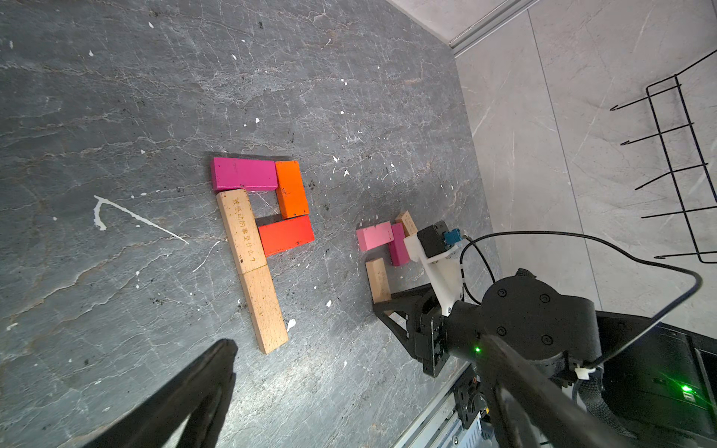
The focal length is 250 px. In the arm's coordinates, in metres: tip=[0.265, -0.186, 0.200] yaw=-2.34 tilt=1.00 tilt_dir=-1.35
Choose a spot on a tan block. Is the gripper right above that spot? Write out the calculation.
Tan block: pixel (407, 223)
Where the gripper would land: (225, 323)
Offset right in the picture ≈ 0.255 m
Offset up in the picture ≈ 0.133 m
Picture right, in the arm's axes = (cos(yaw), sin(yaw)) = (cos(-2.34), sin(-2.34)) = (-0.696, -0.718)
Picture up, in the arm's axes = (-sin(yaw), cos(yaw)) = (0.718, -0.696)
Move = offset right * picture right + offset up * picture up = 0.255 * (-0.696, -0.718) + 0.133 * (0.718, -0.696) = (-0.082, -0.276) m
Goal = tip + move = (0.265, -0.186) + (-0.082, -0.276) = (0.183, -0.462) m
Length of the move = sqrt((-0.082)^2 + (-0.276)^2) = 0.288 m
Lined up (within 0.02 m)? 0.288 >= 0.02, so no
